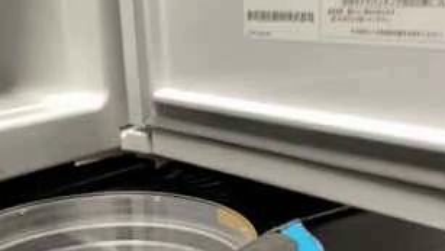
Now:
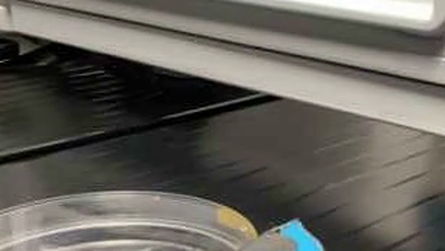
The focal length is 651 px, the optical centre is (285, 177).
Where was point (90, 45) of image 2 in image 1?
[217, 167]
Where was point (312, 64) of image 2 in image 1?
[409, 187]
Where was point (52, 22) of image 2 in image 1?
[186, 147]
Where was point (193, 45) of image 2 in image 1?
[305, 169]
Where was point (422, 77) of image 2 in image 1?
out of view
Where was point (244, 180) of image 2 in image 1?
out of view
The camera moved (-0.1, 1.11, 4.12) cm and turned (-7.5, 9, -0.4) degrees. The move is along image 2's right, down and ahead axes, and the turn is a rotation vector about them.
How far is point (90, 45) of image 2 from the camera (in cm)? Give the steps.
In image 1: (217, 167)
Lens distortion: small
With the camera's turn undone = (217, 167) rotated by (7.5, -9, 0.4) degrees = (110, 78)
Parallax in y = 78 - 45 = 33 px
Pixels from centre = 78 - 177 = -99 px
Depth = (focal length * move down - pixels from centre * move ahead) / parallax = (651 * 1.11 - (-99) * 4.12) / 33 = (722.61 - (-407.88)) / 33 = 1130.49 / 33 = 34.3 cm
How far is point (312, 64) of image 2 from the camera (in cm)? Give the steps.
In image 1: (409, 187)
Lens distortion: small
With the camera's turn undone = (409, 187) rotated by (7.5, -9, 0.4) degrees = (306, 102)
Parallax in y = 102 - 64 = 38 px
Pixels from centre = 102 - 177 = -75 px
Depth = (focal length * move down - pixels from centre * move ahead) / parallax = (651 * 1.11 - (-75) * 4.12) / 38 = (722.61 - (-309)) / 38 = 1031.61 / 38 = 27.1 cm
